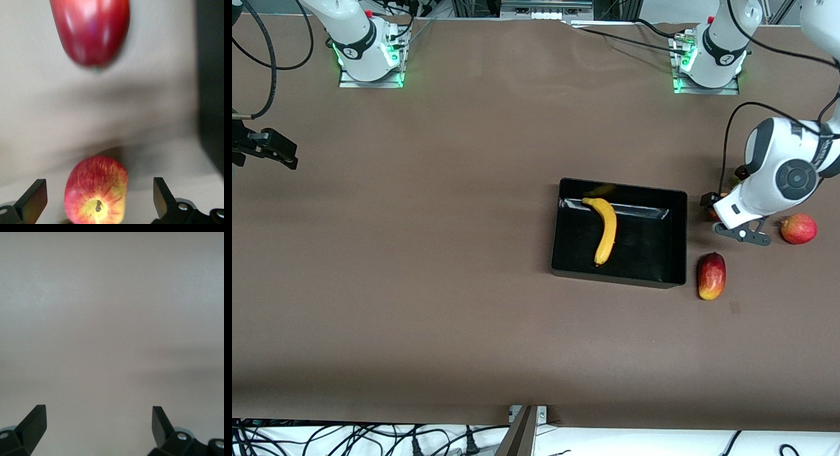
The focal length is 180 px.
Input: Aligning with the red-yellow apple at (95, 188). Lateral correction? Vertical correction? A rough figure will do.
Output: Approximately 1 cm left and 1 cm down.
